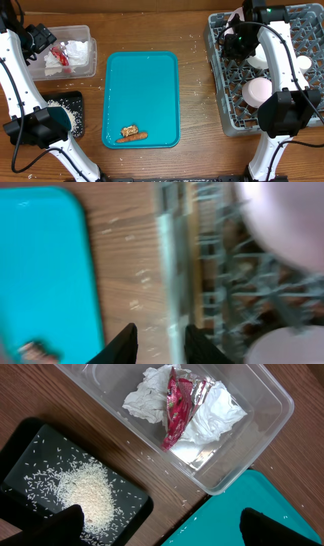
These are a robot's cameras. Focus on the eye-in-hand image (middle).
Q1. Compute the distance along the gripper's forward axis from the finger tips to the grey rack seen at [168, 257].
A. 4 in
B. 2 in
C. 1 in
A1. B

Q2. quick one: wrist camera frame, up or down for the fingers to point at the grey rack seen at [168, 257]
A. up
B. down
A2. A

